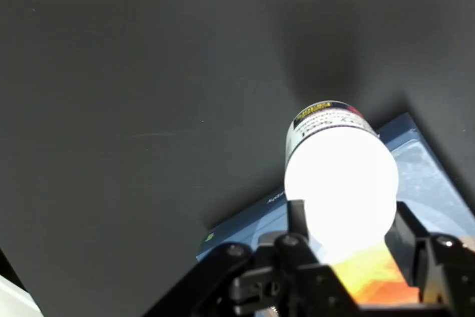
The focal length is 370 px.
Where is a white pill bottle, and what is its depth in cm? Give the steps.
Pixel: (341, 171)
Edges: (303, 199), (387, 148)
Span in the image = √((387 − 303)² + (199 − 148)²) = 98 px
True span ≈ 4.4 cm
Distance = focal length × true span ÷ span in the image = 370 × 4.4 ÷ 98 = 16.6 cm
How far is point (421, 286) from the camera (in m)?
0.133
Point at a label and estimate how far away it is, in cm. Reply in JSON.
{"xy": [328, 114], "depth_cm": 19.3}
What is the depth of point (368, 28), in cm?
27.5
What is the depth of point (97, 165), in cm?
38.4
